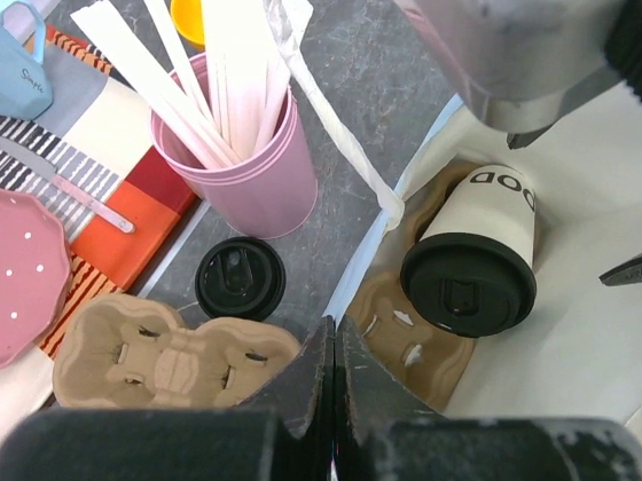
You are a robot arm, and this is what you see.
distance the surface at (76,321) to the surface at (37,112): 26.5 cm
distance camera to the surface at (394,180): 45.0 cm
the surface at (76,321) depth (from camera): 39.5 cm
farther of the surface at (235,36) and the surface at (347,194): the surface at (347,194)
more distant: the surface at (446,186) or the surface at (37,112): the surface at (37,112)
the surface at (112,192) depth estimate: 47.9 cm
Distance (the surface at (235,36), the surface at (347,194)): 18.5 cm
